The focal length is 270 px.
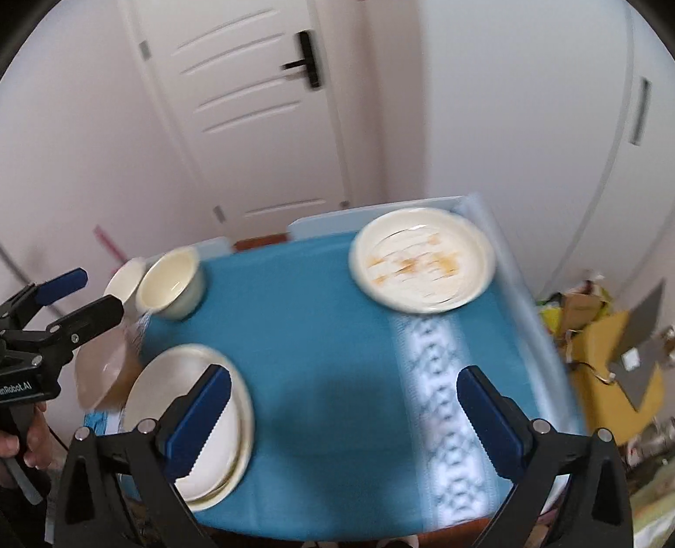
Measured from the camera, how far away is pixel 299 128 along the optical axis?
104.3cm

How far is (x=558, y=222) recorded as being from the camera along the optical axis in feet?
1.541

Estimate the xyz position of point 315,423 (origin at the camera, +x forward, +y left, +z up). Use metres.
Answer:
(0.223, 0.021, -0.140)

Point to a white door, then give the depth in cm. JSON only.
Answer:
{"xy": [254, 102], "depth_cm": 92.0}

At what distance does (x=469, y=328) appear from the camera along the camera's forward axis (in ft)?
0.851

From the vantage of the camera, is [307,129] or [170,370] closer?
[170,370]

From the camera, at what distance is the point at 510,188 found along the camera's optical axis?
42.7cm

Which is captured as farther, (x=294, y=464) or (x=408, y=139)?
(x=408, y=139)

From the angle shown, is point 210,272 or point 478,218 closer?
point 478,218

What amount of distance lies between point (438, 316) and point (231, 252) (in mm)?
315

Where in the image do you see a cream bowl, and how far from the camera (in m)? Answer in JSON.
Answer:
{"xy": [169, 284], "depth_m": 0.374}

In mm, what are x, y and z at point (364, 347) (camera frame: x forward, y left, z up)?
(266, -27, -75)

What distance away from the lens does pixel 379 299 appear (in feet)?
0.928

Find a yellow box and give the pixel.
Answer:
[594,403]

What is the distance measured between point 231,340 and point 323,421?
5.88 inches

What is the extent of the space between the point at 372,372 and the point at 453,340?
0.091 m

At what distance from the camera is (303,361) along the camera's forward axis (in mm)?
268

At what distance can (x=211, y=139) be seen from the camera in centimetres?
103.3

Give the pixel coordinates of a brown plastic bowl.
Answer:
[106,374]

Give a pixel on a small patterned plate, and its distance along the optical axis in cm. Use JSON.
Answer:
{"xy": [423, 264], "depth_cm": 31.4}

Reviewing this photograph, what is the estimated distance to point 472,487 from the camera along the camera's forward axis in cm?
15.1

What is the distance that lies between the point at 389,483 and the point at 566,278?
2.749ft
